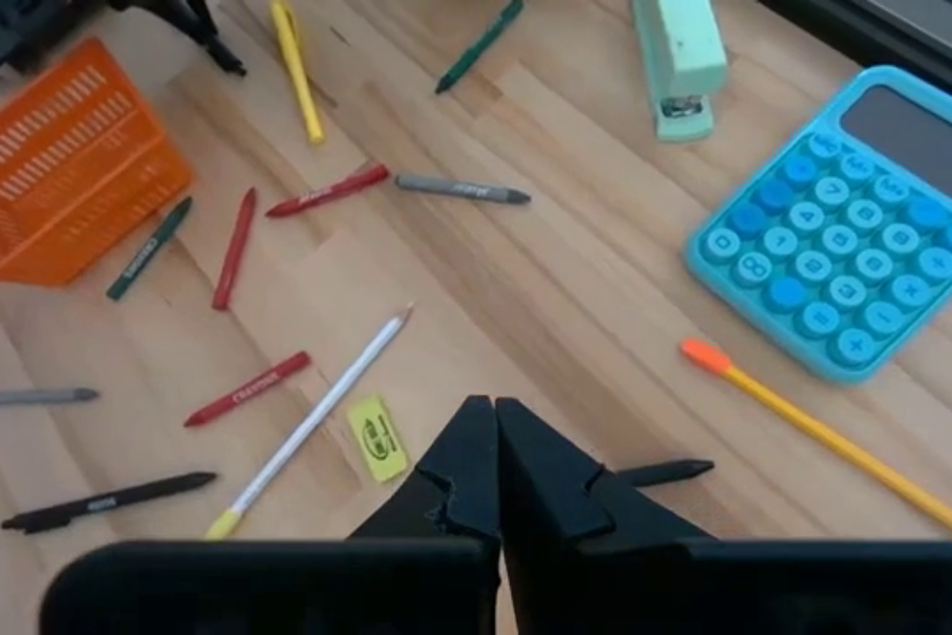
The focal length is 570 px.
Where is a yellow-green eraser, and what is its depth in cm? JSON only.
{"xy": [374, 433], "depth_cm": 32.8}
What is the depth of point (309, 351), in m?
0.355
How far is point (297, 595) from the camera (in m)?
0.035
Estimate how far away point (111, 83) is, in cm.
41.1
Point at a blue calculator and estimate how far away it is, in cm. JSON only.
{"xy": [845, 244], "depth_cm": 28.8}
